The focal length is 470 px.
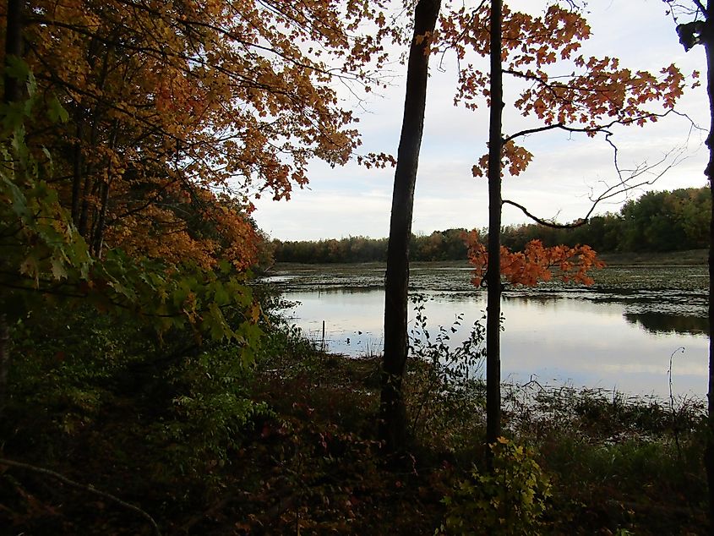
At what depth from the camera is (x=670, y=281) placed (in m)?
38.3

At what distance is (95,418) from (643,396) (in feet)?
35.5

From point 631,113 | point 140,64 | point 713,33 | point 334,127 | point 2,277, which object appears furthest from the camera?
point 140,64

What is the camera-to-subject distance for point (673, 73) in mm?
4676

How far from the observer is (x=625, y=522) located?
450cm

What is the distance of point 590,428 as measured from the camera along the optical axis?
8656mm

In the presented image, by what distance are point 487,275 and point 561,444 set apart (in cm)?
327

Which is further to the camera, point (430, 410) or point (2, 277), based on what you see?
point (430, 410)

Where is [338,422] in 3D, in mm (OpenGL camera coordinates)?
(-273, -2263, -6918)

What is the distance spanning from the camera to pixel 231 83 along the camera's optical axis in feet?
16.9

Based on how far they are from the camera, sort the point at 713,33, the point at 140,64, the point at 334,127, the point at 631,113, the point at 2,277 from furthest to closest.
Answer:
the point at 140,64, the point at 334,127, the point at 631,113, the point at 713,33, the point at 2,277

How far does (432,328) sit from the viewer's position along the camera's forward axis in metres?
17.6

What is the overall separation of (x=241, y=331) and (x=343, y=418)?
16.5 feet

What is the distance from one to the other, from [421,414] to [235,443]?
9.09 feet

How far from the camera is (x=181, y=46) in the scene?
4.70 metres

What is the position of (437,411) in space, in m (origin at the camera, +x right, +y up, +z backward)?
(1.18, -2.10, -6.93)

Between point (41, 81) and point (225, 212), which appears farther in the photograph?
point (225, 212)

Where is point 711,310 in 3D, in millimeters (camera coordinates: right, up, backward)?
(2774, -334, -3686)

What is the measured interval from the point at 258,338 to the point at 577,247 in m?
3.65

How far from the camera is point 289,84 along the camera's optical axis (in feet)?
17.4

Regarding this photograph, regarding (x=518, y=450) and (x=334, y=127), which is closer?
(x=518, y=450)

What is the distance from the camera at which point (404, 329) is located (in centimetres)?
603

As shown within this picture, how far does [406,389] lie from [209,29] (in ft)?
17.3
